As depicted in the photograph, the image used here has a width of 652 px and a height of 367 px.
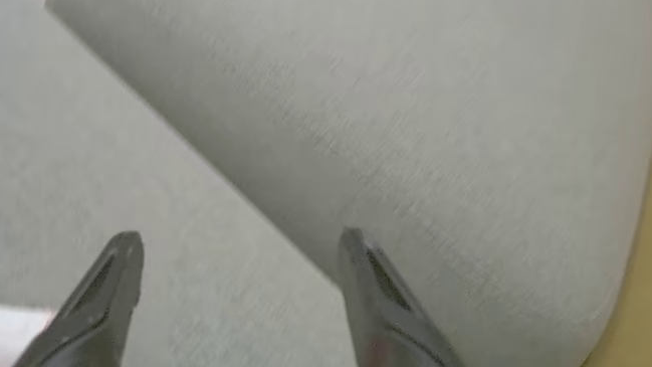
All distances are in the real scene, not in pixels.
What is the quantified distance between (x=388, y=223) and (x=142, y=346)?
8.73 inches

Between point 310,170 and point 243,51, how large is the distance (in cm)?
11.1

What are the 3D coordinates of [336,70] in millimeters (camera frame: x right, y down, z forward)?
(7, -92, 421)

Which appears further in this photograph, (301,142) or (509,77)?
(509,77)

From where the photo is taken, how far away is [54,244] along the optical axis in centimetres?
20.9

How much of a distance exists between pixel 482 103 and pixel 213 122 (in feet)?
0.779

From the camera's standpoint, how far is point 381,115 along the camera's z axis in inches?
16.29

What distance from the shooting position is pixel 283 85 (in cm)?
39.9

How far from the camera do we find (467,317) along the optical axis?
0.381m

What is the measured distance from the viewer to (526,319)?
1.262 ft

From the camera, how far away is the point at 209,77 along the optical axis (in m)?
0.392

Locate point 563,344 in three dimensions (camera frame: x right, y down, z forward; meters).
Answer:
(0.172, 0.119, 0.393)

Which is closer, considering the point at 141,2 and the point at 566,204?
the point at 141,2

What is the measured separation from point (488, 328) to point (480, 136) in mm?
156

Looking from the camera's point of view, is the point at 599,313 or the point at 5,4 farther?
the point at 599,313

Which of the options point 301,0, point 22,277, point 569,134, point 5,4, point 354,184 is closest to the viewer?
point 22,277

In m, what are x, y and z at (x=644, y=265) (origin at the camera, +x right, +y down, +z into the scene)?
(0.278, 0.074, 0.485)

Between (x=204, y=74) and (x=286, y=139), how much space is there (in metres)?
0.085

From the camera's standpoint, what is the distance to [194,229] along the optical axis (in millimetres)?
251

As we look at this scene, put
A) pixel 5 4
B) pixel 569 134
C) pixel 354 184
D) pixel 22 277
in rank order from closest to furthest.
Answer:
pixel 22 277, pixel 5 4, pixel 354 184, pixel 569 134

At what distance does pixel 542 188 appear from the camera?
1.459ft

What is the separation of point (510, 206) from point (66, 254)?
1.081ft

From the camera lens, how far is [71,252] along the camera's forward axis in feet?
0.689
